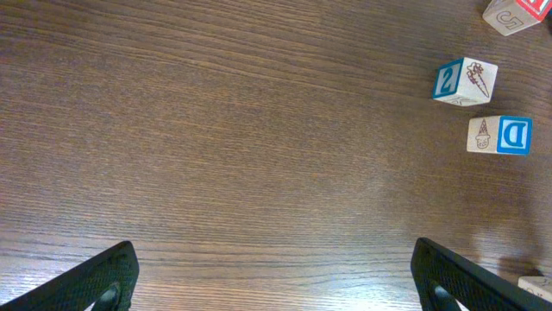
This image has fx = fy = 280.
- What is the two-direction offset between the gripper axis and the blue-and-white cube at (467, 77)? In cm, please. A rough figure will do.
- 15 cm to the right / 3 cm up
- How far off are the gripper fingertips from the red-lettered block at (511, 15)? In cm, please. A rough figure will do.
- 28 cm
- Along the tool's pointing axis, how far past the tip is the blue-and-white cube at (467, 77)? In cm, please. A rough figure will do.
- 15 cm
